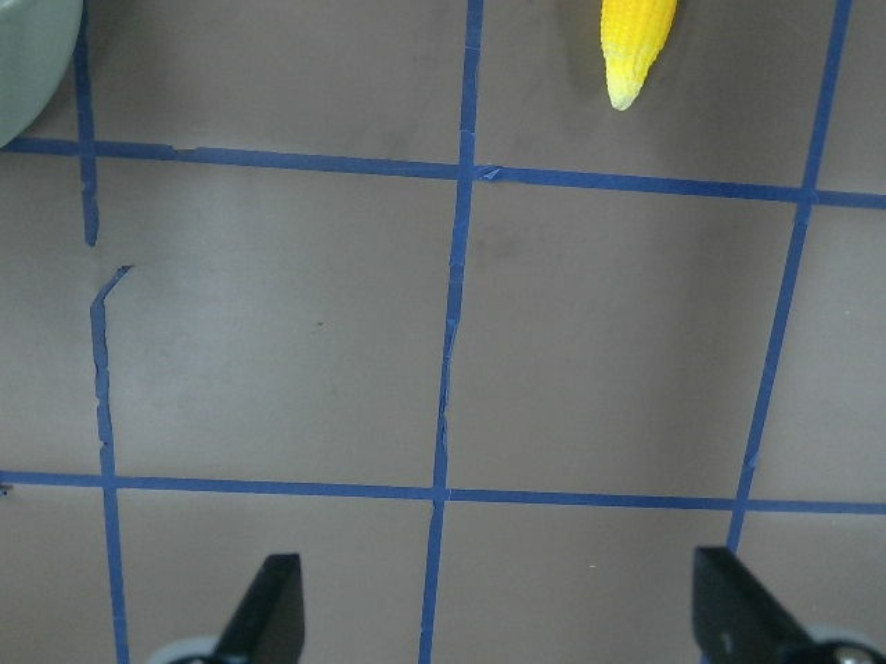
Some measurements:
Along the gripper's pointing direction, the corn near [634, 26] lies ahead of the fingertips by 24 cm.
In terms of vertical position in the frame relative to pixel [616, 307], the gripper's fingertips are further down.
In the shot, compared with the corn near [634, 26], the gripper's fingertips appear lower.
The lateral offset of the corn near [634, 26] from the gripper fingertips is 10 cm to the right.
